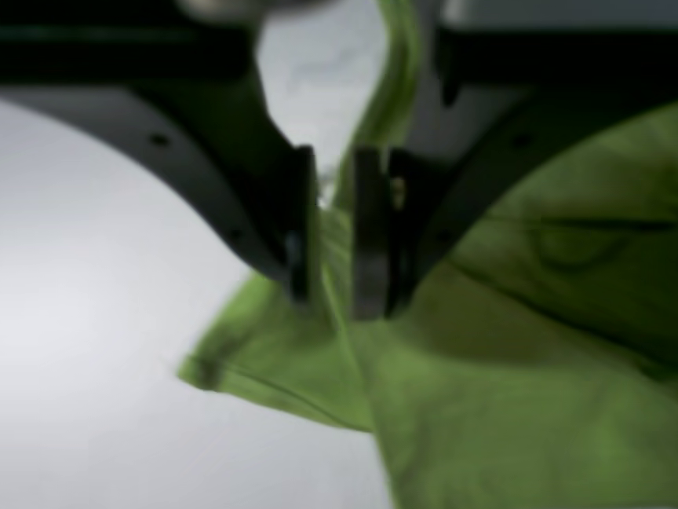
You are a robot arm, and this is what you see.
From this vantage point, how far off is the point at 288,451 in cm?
17.6 cm

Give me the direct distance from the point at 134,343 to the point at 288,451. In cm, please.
8.1 cm

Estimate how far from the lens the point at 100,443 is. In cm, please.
17.1 cm

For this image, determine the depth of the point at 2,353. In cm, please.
17.8 cm

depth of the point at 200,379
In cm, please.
17.9 cm

